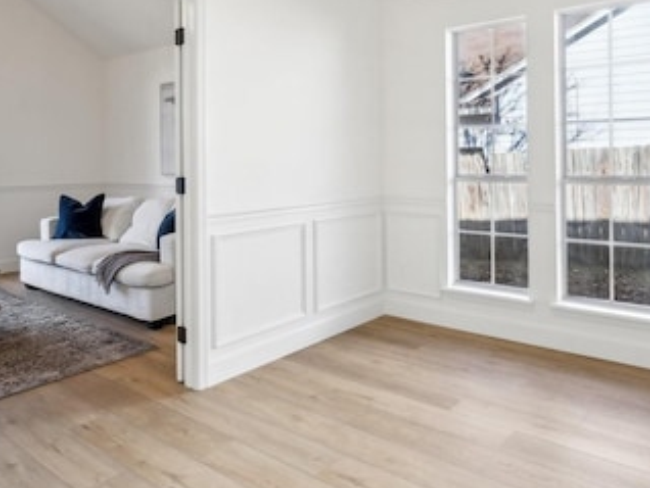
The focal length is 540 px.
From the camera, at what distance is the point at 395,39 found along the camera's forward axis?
4186 mm

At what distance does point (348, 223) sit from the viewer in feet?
14.0

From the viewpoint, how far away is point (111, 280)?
4.87 m

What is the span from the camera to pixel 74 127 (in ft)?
24.0

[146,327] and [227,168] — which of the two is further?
[146,327]

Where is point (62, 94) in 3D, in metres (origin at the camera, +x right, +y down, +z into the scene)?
(-3.24, -1.96, 7.15)

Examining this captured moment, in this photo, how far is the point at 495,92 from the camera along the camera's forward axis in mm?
3763

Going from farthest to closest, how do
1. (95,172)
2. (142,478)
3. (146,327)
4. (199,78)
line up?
(95,172)
(146,327)
(199,78)
(142,478)

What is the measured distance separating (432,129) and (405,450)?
2.39m

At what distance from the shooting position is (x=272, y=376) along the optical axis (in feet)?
11.6

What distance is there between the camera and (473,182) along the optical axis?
4.02m

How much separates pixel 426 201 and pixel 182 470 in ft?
8.15

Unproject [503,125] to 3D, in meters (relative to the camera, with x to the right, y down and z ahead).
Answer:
(1.35, -0.89, 3.77)

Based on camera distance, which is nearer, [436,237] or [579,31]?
[579,31]

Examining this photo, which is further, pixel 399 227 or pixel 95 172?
pixel 95 172

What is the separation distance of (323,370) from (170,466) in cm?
115

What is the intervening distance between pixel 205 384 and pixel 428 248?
1867 millimetres

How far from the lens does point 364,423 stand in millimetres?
2889

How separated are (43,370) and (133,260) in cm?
119

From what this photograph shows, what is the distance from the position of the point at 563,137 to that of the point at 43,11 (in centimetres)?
646

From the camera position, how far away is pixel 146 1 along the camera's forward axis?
18.3 ft

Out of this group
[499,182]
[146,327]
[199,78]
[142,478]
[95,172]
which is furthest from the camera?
[95,172]

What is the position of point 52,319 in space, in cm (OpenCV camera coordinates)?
(-217, 55, 500)
